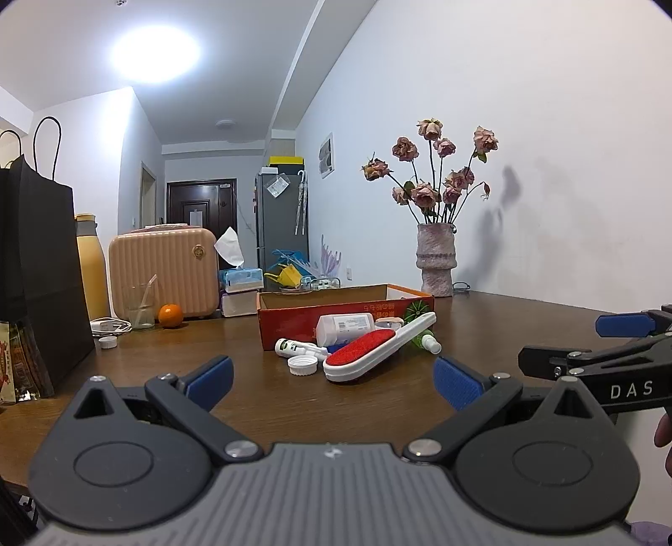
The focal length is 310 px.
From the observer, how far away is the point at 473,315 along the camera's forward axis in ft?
2.280

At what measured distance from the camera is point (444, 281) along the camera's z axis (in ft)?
3.190

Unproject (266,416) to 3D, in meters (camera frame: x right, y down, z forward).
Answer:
(-0.070, 0.138, 0.295)

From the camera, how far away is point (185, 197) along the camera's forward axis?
4538mm

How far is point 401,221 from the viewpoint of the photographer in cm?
159.9

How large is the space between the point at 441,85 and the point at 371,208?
94.0cm

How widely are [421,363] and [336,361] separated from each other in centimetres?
13.2

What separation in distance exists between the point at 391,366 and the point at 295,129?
406.4 centimetres

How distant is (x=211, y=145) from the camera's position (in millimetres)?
4336

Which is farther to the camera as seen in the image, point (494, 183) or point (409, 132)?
point (409, 132)

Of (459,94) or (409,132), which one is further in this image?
(409,132)

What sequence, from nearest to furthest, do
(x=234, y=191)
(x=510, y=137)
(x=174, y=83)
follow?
(x=510, y=137) → (x=174, y=83) → (x=234, y=191)

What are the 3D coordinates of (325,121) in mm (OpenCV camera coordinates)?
(-88, -1464, 2632)

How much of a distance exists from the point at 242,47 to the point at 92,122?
5.555 ft

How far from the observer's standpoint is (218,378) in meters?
0.129

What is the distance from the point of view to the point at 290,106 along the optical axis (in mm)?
3158

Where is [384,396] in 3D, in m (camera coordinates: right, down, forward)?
(0.056, 0.130, 0.333)

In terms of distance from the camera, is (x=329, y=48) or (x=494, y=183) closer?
(x=494, y=183)

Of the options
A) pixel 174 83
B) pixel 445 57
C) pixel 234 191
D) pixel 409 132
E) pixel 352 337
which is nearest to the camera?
pixel 352 337

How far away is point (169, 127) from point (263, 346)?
430.5 centimetres

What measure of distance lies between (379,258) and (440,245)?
0.928 meters

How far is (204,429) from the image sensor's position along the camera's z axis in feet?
0.224

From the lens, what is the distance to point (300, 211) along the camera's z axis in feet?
11.249
